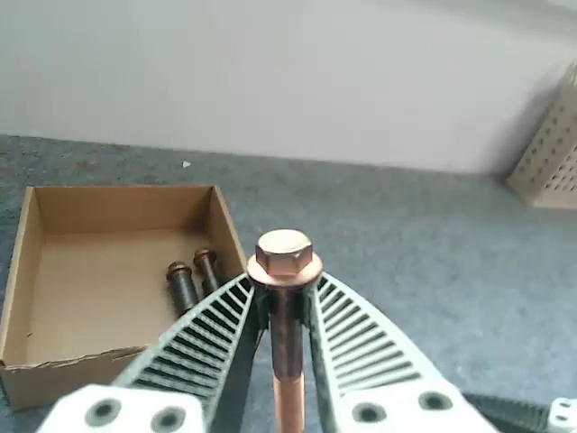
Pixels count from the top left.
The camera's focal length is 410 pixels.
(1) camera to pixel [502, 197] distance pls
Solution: Roughly 23.8 inches.
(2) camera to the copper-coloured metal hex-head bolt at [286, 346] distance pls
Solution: Roughly 4.9 inches.
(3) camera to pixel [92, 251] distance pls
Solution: Roughly 13.5 inches.
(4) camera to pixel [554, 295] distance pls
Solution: Roughly 18.0 inches.
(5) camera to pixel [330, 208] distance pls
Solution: Roughly 18.9 inches.
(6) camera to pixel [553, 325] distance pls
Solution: Roughly 16.6 inches.
